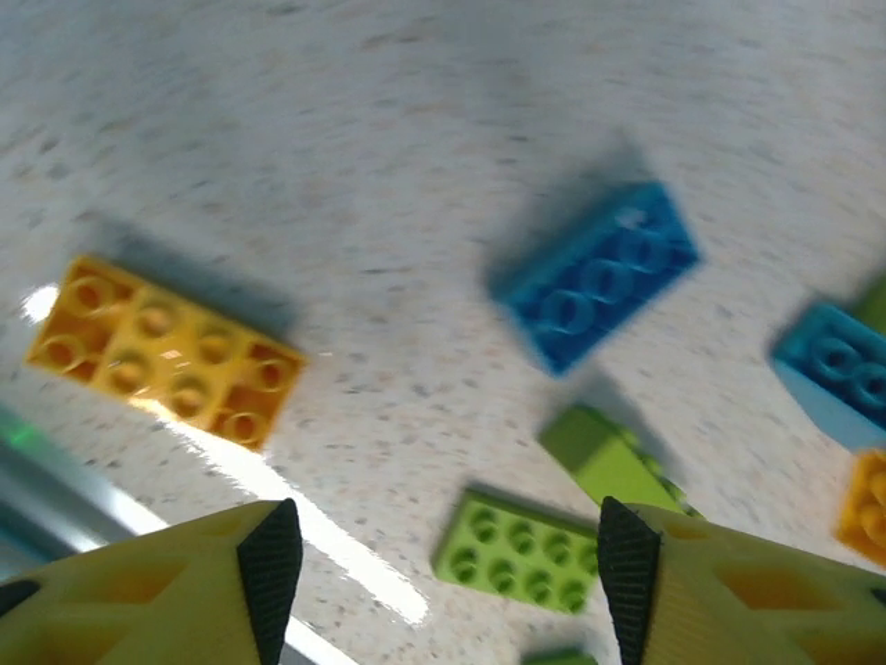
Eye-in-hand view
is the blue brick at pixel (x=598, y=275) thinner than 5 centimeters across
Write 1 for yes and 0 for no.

1

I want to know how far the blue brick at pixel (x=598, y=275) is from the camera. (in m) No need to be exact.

Maybe 0.17 meters.

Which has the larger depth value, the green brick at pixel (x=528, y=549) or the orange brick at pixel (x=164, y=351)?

The farther one is the green brick.

